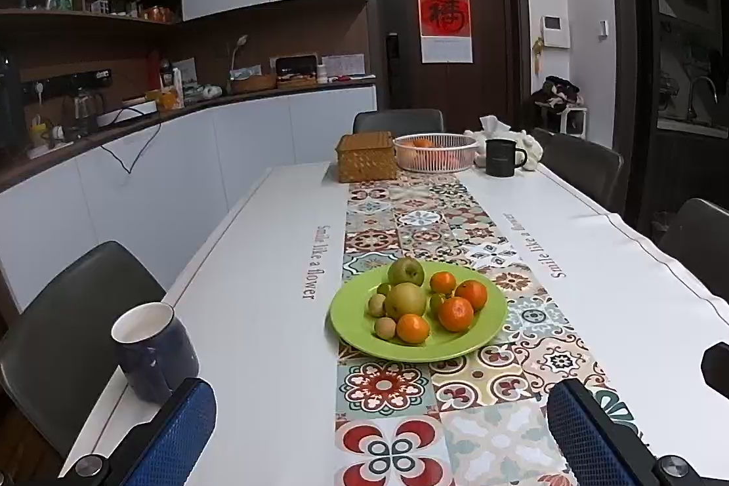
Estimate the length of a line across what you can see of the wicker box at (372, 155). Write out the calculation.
True span ~ 15.1 cm
Endpoints: (338, 159), (394, 154)
Span in pixels = sqrt((394 - 338)**2 + (159 - 154)**2) = 56 px
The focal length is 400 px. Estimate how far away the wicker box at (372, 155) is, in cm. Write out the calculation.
Depth = focal length * true span / span in pixels = 400 * 15.1 / 56 = 107.9 cm
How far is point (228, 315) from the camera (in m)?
0.540
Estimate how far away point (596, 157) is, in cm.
91.8
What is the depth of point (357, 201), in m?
0.932
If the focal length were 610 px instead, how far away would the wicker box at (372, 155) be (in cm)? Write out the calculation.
Depth = focal length * true span / span in pixels = 610 * 15.1 / 56 = 164.5 cm
